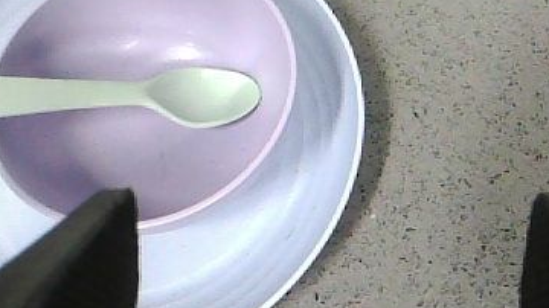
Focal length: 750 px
Looking through the camera, the bowl at (142,17) is about 383 mm away.
Looking through the camera, the spoon is about 363 mm away.
Compared with the jaws, the spoon is off to the left.
Relative to the jaws, the side-to-side position of the bowl at (142,17) is 95 mm left.
